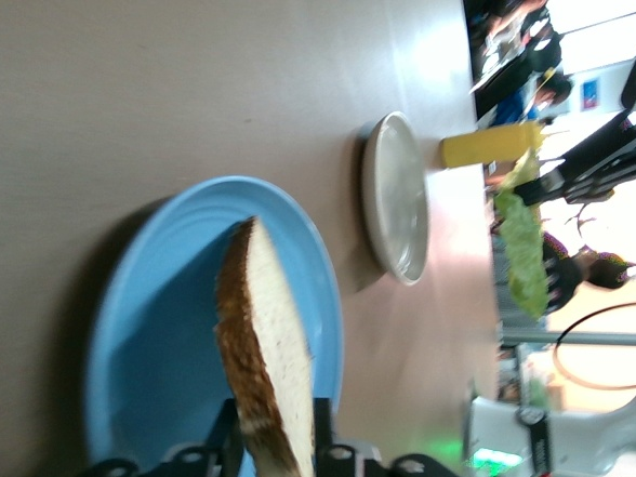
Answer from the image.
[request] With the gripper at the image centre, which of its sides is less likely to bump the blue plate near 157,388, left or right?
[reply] right
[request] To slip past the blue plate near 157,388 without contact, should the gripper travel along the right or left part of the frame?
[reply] right
